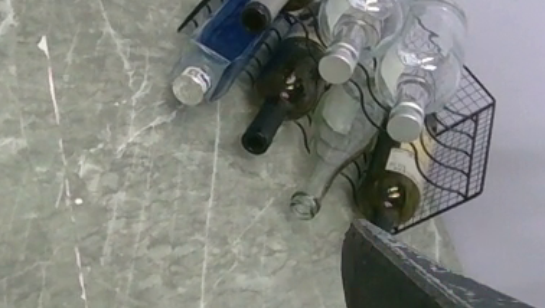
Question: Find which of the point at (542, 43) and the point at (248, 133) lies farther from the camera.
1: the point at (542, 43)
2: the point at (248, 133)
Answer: 1

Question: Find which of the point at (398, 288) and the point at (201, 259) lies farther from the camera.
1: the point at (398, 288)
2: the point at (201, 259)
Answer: 2

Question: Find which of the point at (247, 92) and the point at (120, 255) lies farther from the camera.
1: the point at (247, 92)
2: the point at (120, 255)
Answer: 1

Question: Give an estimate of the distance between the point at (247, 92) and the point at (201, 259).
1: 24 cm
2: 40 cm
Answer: 1

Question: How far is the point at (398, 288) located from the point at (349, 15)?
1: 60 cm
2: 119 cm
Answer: 1

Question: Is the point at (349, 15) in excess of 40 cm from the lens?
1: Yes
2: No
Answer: 1

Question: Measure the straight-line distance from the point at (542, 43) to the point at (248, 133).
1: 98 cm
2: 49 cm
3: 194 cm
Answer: 2

